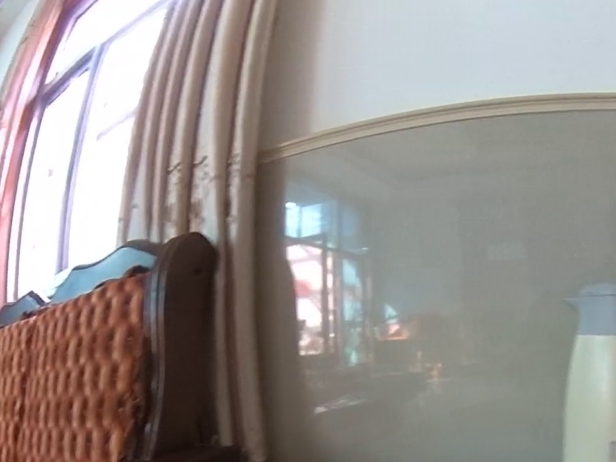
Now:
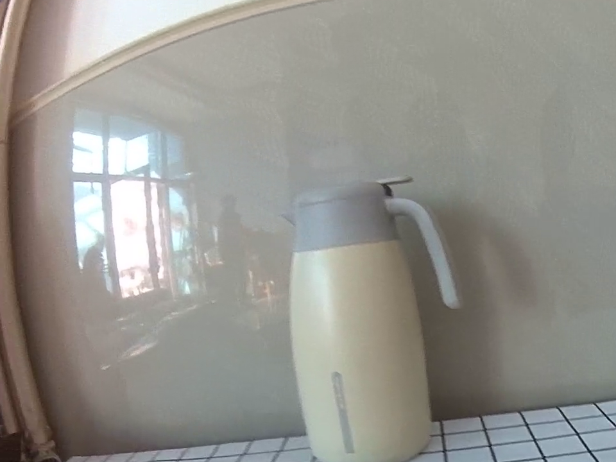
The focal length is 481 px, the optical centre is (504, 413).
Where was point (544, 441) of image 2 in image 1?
out of view
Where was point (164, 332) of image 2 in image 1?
[419, 386]
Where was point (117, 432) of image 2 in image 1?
out of view
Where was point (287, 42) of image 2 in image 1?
[550, 146]
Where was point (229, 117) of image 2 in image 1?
[498, 205]
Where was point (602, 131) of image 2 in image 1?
out of view
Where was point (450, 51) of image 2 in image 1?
out of view
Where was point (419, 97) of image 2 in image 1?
out of view
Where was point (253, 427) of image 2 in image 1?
out of view
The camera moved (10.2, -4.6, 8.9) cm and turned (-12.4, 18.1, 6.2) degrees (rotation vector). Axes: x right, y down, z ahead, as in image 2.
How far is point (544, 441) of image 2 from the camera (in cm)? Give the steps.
Same point in image 1: out of view, so can't triangulate
Depth ≈ 49.8 cm
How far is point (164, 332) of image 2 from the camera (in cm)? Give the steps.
Same point in image 1: (419, 386)
Lens distortion: too large to triangulate
Depth ≈ 49.7 cm
